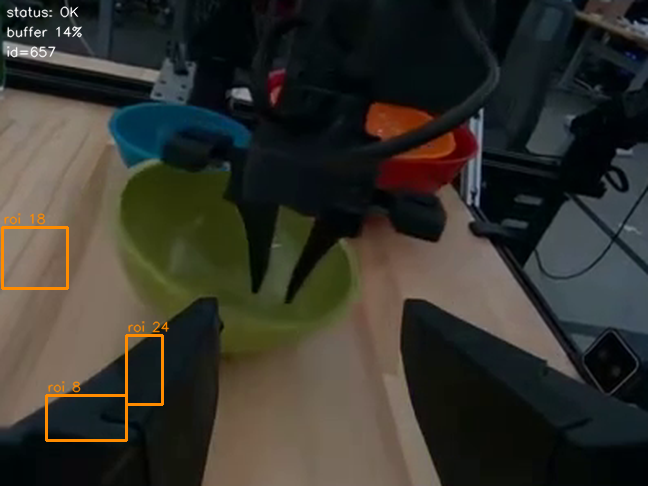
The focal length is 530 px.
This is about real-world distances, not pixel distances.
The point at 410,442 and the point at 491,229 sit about 36.7 centimeters from each other.
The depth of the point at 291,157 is 26.7 centimeters.
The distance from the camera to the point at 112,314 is 39.2 centimeters.
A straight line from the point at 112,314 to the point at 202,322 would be 33.6 centimeters long.
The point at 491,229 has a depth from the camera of 67.4 centimeters.
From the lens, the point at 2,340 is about 34.3 centimeters away.
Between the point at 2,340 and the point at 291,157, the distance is 24.4 centimeters.
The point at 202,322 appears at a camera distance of 9.0 centimeters.
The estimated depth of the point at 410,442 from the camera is 37.7 centimeters.
